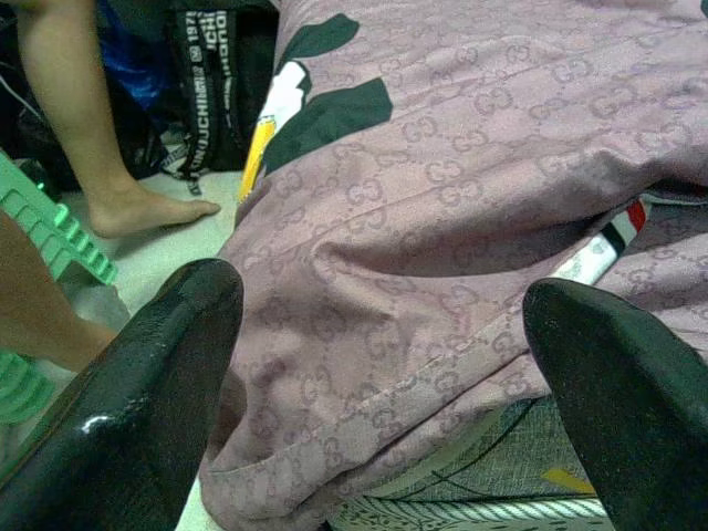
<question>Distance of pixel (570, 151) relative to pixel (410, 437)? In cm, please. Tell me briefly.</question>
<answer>The vector from pixel (410, 437) to pixel (570, 151) has a length of 11.6 centimetres.</answer>
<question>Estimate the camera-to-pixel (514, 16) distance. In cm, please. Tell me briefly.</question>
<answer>Along the camera's viewing axis, pixel (514, 16) is 36.7 centimetres out.</answer>
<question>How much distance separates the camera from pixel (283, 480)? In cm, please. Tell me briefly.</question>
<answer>Pixel (283, 480) has a depth from the camera of 18.6 centimetres.</answer>
